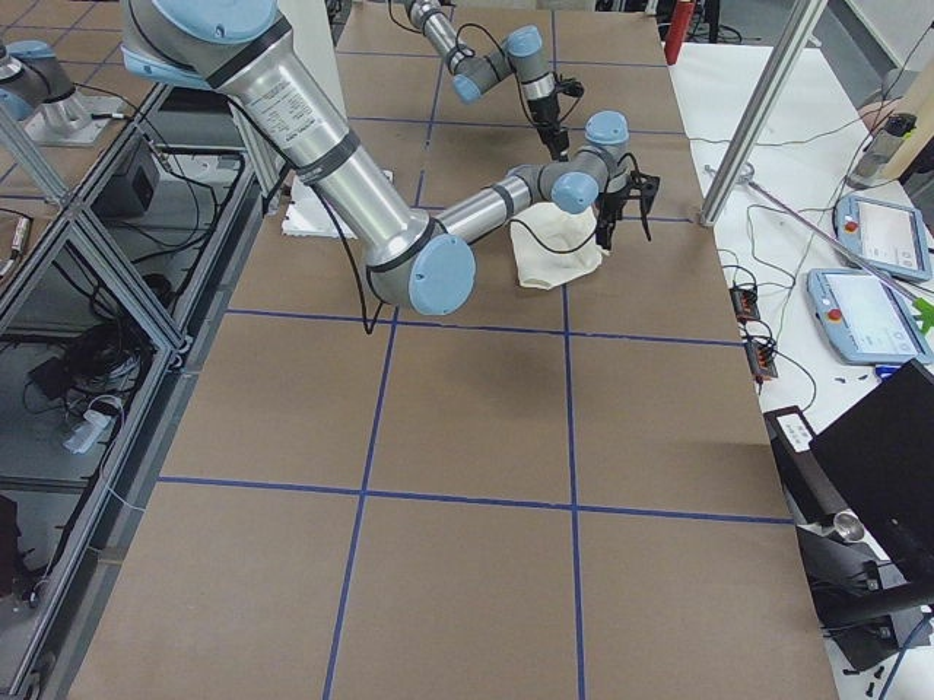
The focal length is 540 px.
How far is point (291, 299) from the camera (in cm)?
129.5
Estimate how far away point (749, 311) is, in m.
1.373
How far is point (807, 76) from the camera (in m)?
2.075
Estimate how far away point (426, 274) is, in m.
0.746
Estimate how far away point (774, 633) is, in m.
0.886
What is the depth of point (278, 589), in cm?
92.2
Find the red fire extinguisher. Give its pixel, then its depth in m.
(674, 43), 2.062 m
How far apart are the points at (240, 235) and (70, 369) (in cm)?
95.7
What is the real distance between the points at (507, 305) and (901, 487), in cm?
79.7
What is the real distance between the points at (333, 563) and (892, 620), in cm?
99.4
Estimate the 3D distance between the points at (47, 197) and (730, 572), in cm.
191.2
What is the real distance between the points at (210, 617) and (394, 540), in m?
0.322
